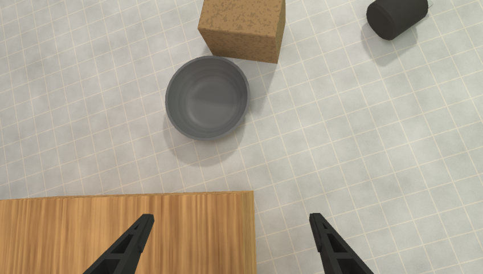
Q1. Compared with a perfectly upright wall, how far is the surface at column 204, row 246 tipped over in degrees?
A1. 90

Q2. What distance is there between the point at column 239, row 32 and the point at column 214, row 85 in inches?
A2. 3.0

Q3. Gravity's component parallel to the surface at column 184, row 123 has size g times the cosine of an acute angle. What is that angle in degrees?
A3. 39

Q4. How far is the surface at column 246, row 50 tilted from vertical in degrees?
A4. 0

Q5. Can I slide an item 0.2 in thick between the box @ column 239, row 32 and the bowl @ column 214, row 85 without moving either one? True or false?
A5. True

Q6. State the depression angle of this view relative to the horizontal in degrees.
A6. 78

